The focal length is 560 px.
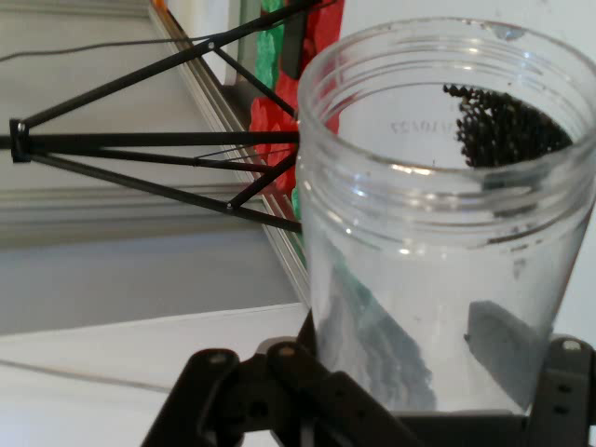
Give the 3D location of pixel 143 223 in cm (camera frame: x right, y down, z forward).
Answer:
(-28.7, -0.1, 105.8)

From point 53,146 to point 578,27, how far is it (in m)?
0.672

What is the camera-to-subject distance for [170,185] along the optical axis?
1094mm

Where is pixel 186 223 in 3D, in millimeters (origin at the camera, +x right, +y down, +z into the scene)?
(-213, -1, 1086)

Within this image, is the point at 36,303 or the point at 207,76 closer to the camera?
the point at 36,303

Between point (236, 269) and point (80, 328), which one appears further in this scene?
point (236, 269)

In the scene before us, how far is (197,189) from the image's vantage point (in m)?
1.094

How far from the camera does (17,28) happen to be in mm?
2172

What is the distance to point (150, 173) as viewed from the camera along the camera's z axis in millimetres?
1183

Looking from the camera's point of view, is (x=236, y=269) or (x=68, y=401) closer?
(x=68, y=401)

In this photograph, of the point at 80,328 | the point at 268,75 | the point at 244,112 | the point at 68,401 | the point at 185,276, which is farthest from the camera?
the point at 244,112

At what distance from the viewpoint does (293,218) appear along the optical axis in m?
1.038

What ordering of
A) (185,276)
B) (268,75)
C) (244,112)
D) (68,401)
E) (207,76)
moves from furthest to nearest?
(207,76) > (244,112) > (268,75) > (185,276) > (68,401)

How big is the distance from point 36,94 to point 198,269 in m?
1.003

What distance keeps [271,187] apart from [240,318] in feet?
1.041

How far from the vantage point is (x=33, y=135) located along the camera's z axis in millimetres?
785

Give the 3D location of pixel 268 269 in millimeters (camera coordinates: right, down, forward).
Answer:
(-51, 82, 1015)

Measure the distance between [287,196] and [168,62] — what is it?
1.200ft

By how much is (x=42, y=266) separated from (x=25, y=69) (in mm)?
1145

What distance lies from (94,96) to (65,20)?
1806 mm

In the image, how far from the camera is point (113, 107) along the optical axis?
1.634 meters

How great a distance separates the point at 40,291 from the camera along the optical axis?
2.934ft

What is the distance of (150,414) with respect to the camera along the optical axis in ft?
2.387
